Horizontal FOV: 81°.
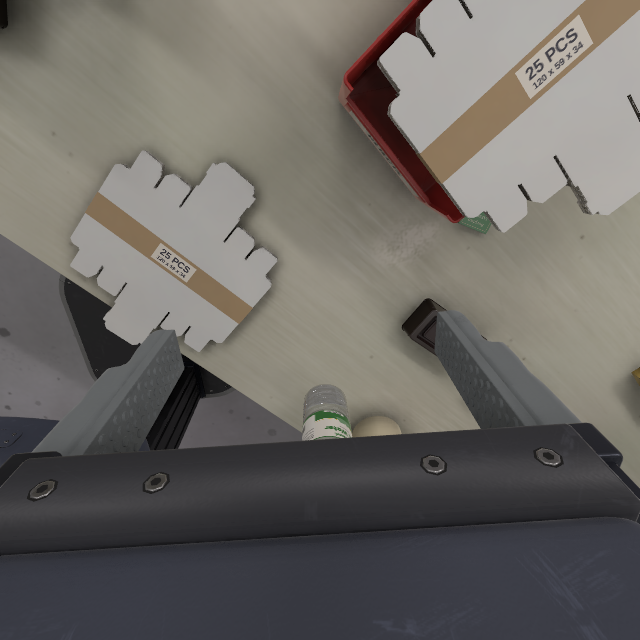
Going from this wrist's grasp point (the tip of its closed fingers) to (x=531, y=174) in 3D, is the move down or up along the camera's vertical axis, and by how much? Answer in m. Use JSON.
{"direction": "up", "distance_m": 0.125}

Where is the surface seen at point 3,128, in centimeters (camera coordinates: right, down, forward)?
(-33.6, -20.3, 39.9)

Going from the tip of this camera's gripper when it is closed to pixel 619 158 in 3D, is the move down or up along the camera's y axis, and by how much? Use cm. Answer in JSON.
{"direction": "up", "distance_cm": 13.6}

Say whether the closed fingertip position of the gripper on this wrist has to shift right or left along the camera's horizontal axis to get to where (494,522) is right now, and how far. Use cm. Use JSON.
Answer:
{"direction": "right", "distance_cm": 3.3}

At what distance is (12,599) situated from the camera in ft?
0.17

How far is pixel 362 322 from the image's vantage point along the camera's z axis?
0.51m

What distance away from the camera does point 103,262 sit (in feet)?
1.48

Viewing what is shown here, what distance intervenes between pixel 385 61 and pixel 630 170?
21.4 centimetres

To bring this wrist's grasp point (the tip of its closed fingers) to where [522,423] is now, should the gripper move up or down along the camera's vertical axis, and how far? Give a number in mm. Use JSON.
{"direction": "down", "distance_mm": 17}

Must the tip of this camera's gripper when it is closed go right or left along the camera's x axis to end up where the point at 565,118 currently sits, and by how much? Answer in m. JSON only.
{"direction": "right", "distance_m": 0.191}

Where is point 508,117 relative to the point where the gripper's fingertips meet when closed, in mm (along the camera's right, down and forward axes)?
(147, -161, 119)

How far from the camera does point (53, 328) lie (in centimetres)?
132.2

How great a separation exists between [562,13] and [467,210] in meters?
0.14

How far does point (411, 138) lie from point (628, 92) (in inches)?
6.33

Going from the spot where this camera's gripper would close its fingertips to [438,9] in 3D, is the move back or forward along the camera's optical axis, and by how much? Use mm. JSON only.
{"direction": "forward", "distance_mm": 90}

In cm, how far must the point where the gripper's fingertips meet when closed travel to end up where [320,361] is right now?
37.0

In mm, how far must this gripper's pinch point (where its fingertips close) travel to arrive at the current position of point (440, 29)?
246

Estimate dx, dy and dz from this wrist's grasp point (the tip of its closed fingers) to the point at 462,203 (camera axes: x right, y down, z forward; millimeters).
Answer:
(122, -105, 145)

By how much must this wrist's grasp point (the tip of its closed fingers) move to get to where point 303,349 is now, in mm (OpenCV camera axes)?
(-18, 32, 357)

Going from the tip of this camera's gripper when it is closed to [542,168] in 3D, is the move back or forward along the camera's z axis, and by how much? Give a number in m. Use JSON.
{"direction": "forward", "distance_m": 0.135}
